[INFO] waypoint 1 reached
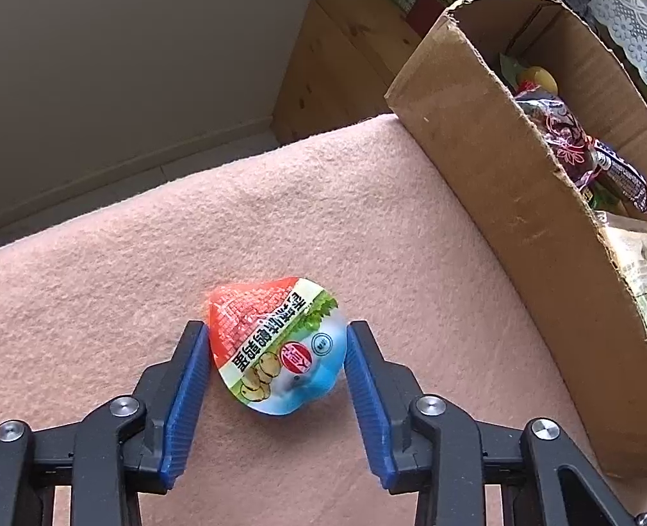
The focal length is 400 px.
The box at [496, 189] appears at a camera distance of 14.9cm.
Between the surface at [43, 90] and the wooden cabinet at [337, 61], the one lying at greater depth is the wooden cabinet at [337, 61].
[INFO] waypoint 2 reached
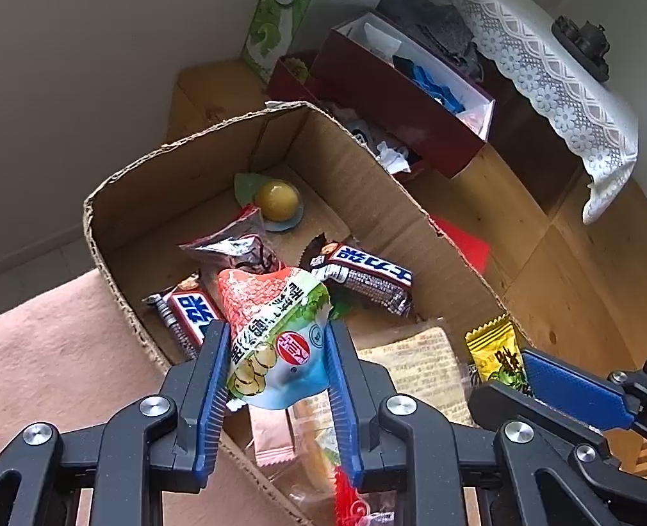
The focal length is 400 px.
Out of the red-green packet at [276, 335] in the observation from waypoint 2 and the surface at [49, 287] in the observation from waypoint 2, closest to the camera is the red-green packet at [276, 335] in the observation from waypoint 2.
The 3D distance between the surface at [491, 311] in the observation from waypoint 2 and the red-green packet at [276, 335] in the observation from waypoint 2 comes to 18.0cm.
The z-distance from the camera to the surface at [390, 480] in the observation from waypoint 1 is 7.0cm.
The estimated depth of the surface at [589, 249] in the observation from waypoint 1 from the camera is 11.9cm.
